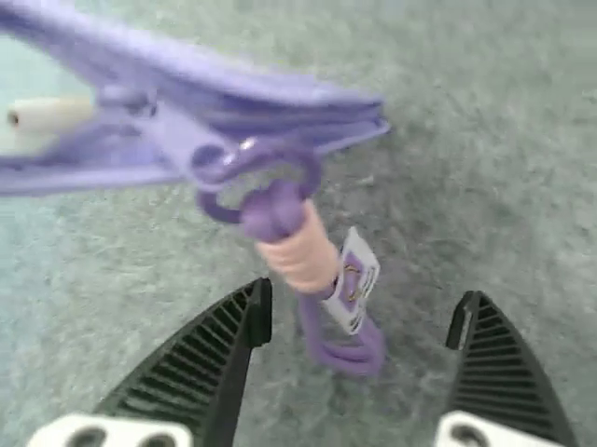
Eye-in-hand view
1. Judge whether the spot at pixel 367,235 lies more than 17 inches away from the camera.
No.
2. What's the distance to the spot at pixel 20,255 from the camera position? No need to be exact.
11 inches.
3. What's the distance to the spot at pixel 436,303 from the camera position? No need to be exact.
8 inches.
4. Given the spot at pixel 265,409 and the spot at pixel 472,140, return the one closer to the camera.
The spot at pixel 265,409.
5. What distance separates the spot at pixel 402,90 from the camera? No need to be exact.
10 inches.
